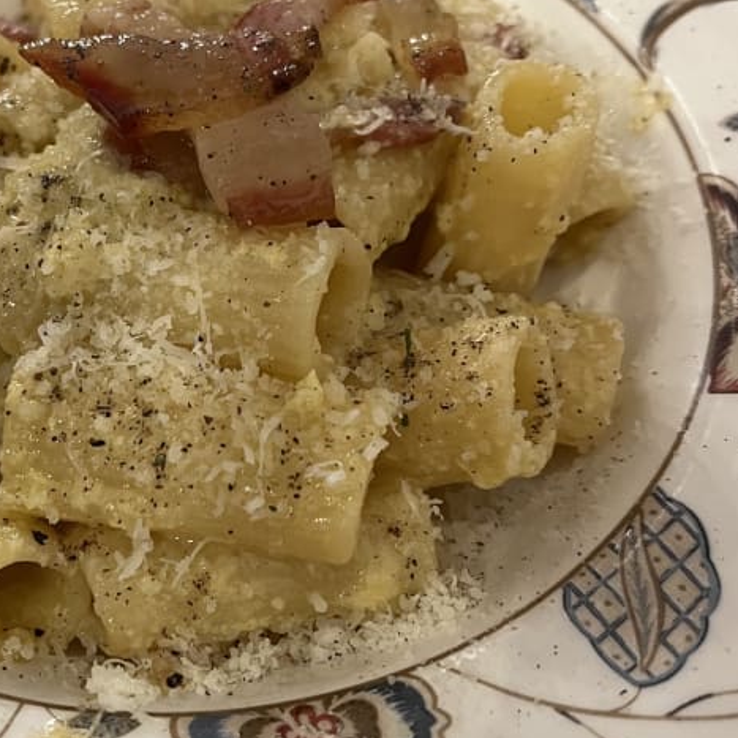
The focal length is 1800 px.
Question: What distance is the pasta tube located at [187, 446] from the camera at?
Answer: Approx. 10.0 inches

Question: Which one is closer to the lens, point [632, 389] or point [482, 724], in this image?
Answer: Point [482, 724]

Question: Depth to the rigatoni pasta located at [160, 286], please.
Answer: Approx. 10.4 inches

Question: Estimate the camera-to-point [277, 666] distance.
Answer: Approx. 10.2 inches

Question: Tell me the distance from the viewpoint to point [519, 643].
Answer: Approx. 9.7 inches

